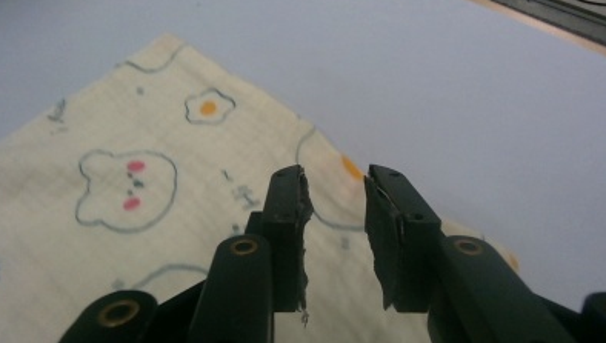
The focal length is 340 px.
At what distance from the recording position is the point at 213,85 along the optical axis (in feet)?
0.708

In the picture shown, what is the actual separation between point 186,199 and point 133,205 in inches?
1.11

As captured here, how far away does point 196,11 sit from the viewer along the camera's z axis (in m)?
0.250

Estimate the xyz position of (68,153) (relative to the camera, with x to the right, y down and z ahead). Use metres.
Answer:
(-0.134, -0.011, 0.191)

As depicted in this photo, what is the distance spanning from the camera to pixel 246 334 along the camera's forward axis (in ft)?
0.161

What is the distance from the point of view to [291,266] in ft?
0.251

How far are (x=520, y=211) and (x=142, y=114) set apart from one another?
222mm

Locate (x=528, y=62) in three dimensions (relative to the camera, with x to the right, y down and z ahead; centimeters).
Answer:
(15.3, -7.4, 22.3)

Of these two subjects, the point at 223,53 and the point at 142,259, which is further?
the point at 223,53

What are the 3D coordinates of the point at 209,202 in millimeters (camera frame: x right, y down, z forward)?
(-49, 16, 177)

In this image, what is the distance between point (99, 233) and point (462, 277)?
0.171m

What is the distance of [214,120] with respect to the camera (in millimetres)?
202

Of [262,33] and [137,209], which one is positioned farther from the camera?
[262,33]

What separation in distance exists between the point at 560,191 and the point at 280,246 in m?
0.179

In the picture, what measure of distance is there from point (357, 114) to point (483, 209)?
8.8 centimetres

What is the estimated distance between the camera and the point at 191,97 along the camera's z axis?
8.29 inches

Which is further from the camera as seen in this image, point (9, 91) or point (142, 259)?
point (9, 91)

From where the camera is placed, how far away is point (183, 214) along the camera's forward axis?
17.4cm

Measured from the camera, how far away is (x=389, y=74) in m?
0.219

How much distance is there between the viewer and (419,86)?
0.214m

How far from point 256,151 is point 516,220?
0.144 metres
